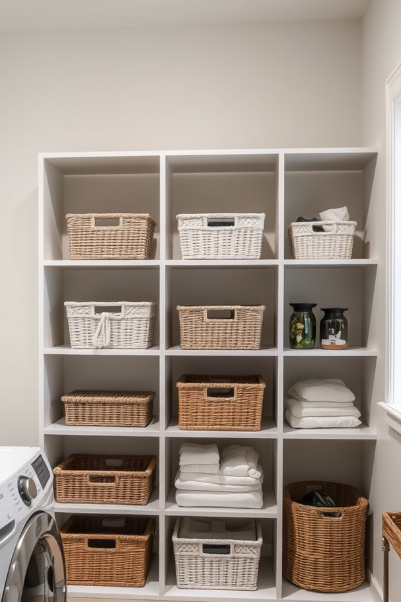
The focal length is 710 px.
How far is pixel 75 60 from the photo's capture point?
138 inches

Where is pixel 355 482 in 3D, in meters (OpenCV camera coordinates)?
(0.76, 0.89, 3.44)

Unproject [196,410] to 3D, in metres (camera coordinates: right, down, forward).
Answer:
(-0.02, 0.48, 3.09)

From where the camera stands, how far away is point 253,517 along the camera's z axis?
10.1 ft

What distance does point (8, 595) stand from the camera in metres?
1.51

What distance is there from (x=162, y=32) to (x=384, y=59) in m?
1.11

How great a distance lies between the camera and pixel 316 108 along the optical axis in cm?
346

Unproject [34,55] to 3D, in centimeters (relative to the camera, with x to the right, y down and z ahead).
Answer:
(-82, -120, 353)

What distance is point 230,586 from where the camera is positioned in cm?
309

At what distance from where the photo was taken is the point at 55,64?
3524mm

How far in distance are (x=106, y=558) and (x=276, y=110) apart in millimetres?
2237

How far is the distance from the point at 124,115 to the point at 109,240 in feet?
2.41

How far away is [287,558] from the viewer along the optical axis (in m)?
3.18

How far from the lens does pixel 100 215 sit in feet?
10.3

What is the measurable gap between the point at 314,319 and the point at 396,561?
3.54 feet

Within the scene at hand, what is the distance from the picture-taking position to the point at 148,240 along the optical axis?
323 cm

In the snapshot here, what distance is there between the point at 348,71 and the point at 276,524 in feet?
6.97

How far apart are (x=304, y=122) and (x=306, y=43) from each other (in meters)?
0.37
